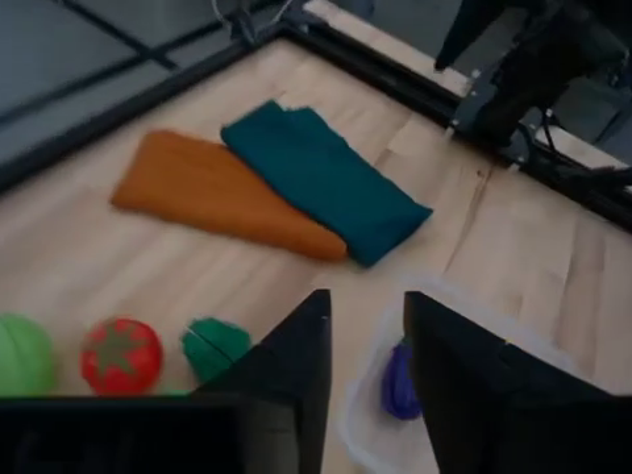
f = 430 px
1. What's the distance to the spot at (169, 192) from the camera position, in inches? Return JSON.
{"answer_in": 17.0}
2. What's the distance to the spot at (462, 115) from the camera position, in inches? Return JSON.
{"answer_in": 24.9}
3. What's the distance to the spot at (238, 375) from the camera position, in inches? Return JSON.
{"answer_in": 2.5}
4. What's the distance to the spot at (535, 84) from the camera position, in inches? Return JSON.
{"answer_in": 20.8}
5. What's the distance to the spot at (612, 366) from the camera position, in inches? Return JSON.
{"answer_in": 17.5}
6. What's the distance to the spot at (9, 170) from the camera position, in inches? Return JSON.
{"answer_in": 16.0}
